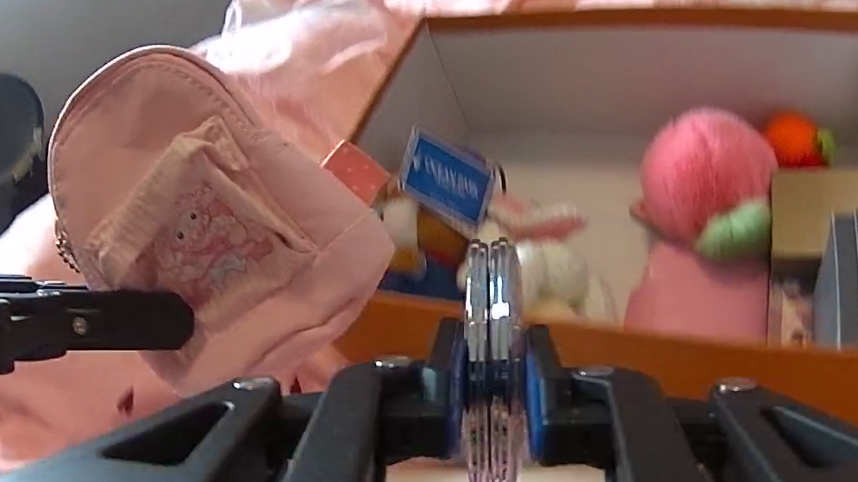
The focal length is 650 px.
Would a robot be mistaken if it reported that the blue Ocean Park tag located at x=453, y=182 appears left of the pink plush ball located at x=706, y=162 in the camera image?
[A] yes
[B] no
B
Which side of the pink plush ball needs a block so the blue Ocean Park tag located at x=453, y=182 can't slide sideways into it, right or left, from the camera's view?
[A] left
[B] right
A
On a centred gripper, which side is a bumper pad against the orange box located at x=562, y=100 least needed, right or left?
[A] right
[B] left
B
